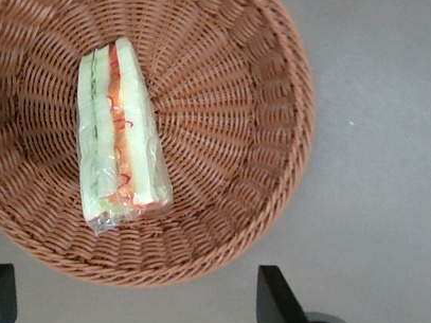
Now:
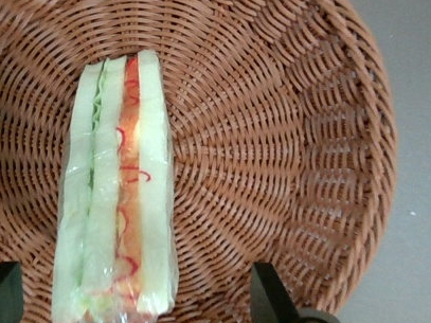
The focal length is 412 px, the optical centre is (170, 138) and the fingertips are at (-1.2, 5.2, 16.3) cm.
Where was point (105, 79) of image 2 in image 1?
[96, 64]
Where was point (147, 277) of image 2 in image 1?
[136, 183]
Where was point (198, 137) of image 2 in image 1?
[171, 93]
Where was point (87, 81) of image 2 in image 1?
[84, 68]
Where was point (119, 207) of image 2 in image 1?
[115, 146]
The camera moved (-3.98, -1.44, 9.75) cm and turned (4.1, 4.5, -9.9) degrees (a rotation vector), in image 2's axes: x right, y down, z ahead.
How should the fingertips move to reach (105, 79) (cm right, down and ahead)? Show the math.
In image 1: (96, 64)
Lens distortion: small
Corrected for the turn = (96, 64) rotated by (-4.1, -4.5, 9.9) degrees = (75, 79)
Parallax in x = 75 − 105 = -30 px
Pixels from centre = 75 − 170 = -95 px
Depth = (focal length × move right − pixels from centre × move ahead) ÷ parallax = (412 × (-3.98) − (-95) × 9.75) ÷ (-30) = (-1639.76 − (-926.25)) ÷ (-30) = -713.51 ÷ (-30) = 23.8 cm
Right of the camera = (x − centre x) × depth ÷ focal length = (105 − 170) × 23.8 ÷ 412 = -3.8 cm
Down from the camera = (y − centre y) × depth ÷ focal length = (79 − 138) × 23.8 ÷ 412 = -3.4 cm
From the fingertips = (right, down, depth) − fingertips = (-3.8, -3.4, 23.8) − (-1.2, 5.2, 16.3) = (-2.6, -8.6, 7.5) cm
Would the fingertips close on that exact spot? no
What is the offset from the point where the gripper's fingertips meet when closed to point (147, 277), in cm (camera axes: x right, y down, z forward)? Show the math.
In image 1: (136, 183)
Lens distortion: small
Corrected for the turn = (136, 183) rotated by (-4.1, -4.5, 9.9) degrees = (93, 204)
Parallax in y = 204 − 277 = -73 px
Pixels from centre = 204 − 138 = 66 px
Depth = (focal length × move down − pixels from centre × move ahead) ÷ parallax = (412 × (-1.44) − 66 × 9.75) ÷ (-73) = (-593.28 − 643.5) ÷ (-73) = -1236.78 ÷ (-73) = 16.9 cm
Right of the camera = (x − centre x) × depth ÷ focal length = (147 − 170) × 16.9 ÷ 412 = -0.9 cm
Down from the camera = (y − centre y) × depth ÷ focal length = (277 − 138) × 16.9 ÷ 412 = 5.7 cm
From the fingertips = (right, down, depth) − fingertips = (-0.9, 5.7, 16.9) − (-1.2, 5.2, 16.3) = (0.3, 0.5, 0.6) cm
Would the fingertips close on that exact spot? maybe
